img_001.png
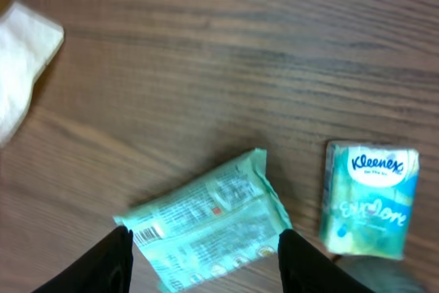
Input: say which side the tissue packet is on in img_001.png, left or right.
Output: Right.
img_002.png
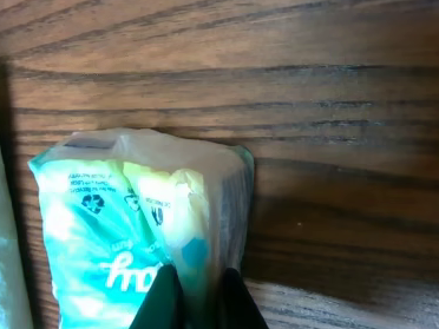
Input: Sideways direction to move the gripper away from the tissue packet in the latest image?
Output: Right.
